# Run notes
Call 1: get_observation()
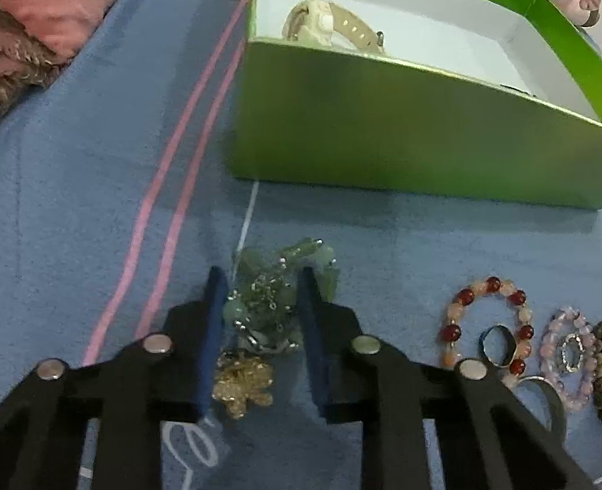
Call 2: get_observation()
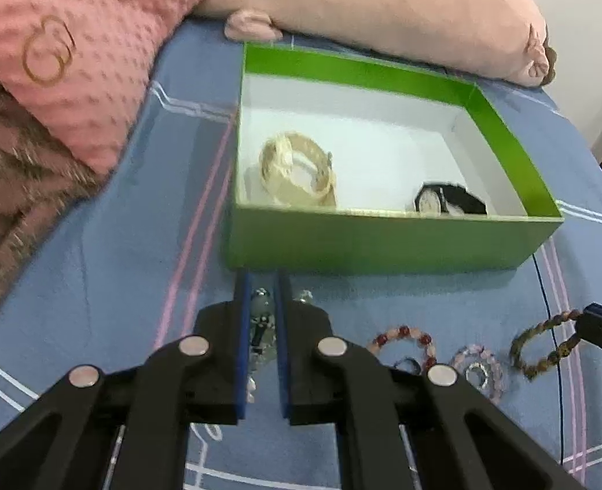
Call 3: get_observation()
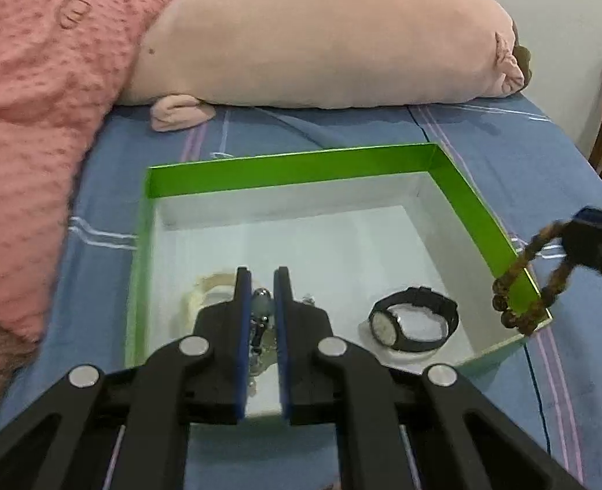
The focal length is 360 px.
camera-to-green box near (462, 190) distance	29.6 cm
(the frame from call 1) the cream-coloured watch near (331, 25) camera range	15.4 cm
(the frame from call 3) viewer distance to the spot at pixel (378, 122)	46.6 cm
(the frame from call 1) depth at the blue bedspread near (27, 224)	12.0 cm
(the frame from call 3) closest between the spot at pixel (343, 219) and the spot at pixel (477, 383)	the spot at pixel (477, 383)
